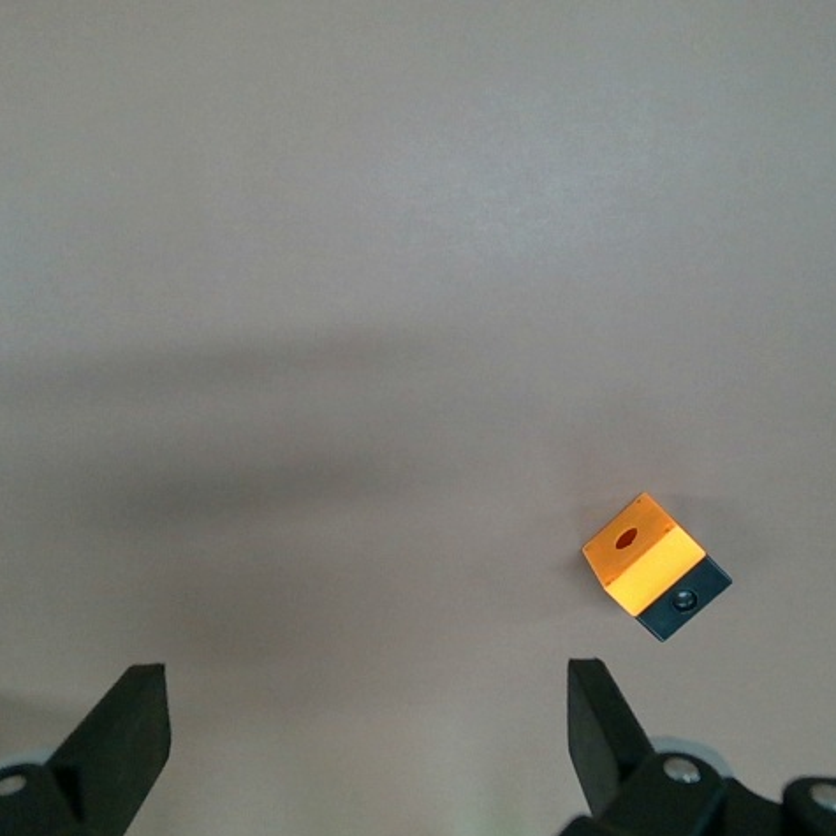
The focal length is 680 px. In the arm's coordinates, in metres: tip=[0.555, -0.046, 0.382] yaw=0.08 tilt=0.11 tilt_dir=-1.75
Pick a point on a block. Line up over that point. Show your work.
Block: at (652, 567)
Where the gripper would land: (406, 393)
Offset right in the picture ≈ 0.179 m
Offset up in the picture ≈ -0.119 m
Picture right, in the arm's axes = (cos(yaw), sin(yaw)) = (cos(0.08), sin(0.08)) = (0.997, 0.080)
Picture up, in the arm's axes = (-sin(yaw), cos(yaw)) = (-0.080, 0.997)
Move = offset right × picture right + offset up × picture up = 0.179 × (0.997, 0.080) + (-0.119) × (-0.080, 0.997) = (0.188, -0.104) m
Target = tip + move = (0.555, -0.046) + (0.188, -0.104) = (0.743, -0.150) m
Length of the move = √(0.188² + (-0.104)²) = 0.215 m
Already lined up (within 0.02 m)? 0.215 ≥ 0.02, so no
